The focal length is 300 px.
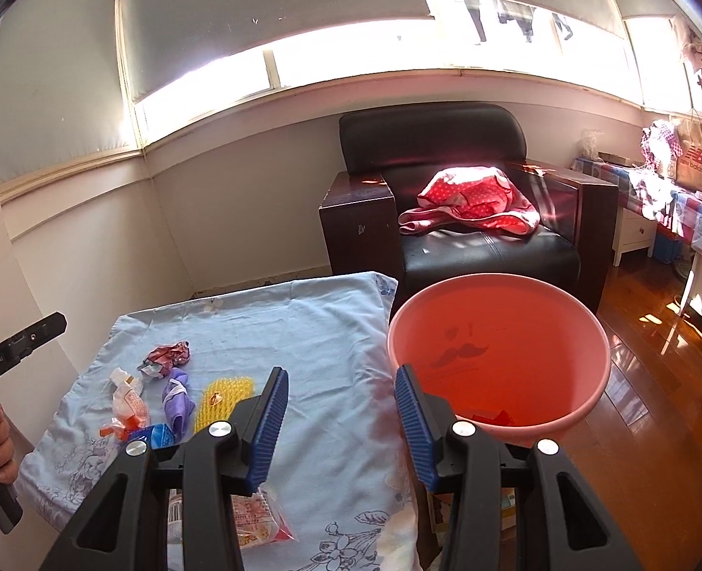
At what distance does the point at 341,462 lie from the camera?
0.202m

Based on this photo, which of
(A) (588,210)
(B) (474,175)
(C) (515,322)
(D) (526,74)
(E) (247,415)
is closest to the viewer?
(E) (247,415)

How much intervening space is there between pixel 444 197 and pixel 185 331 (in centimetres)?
82.3

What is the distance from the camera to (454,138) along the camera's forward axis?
1046 millimetres

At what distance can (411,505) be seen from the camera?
16.9 centimetres

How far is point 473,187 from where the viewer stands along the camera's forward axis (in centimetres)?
87.8

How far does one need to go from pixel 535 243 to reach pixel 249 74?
139.9cm

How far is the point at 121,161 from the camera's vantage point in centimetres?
96.8

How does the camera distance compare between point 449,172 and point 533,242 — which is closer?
point 533,242

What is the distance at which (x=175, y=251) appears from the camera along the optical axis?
143.1cm

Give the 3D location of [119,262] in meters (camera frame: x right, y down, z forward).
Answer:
(-0.999, -0.110, 0.991)

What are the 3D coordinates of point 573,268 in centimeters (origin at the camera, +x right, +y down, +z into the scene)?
(64.6, -5.5, 67.8)

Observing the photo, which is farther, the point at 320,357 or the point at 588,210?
the point at 588,210

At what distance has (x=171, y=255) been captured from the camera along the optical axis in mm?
1385

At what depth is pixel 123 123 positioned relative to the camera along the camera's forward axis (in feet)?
3.221

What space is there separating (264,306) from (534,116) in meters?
1.588

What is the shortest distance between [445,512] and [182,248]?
163.7cm

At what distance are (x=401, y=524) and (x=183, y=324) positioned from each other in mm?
451

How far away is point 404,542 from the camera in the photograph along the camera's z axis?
13.6cm

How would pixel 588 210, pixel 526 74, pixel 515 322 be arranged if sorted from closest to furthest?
pixel 515 322 < pixel 588 210 < pixel 526 74

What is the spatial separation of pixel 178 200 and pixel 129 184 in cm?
29.7

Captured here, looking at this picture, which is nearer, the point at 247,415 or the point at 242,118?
the point at 247,415

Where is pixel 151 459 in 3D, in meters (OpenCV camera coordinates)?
(-0.055, 0.048, 0.057)
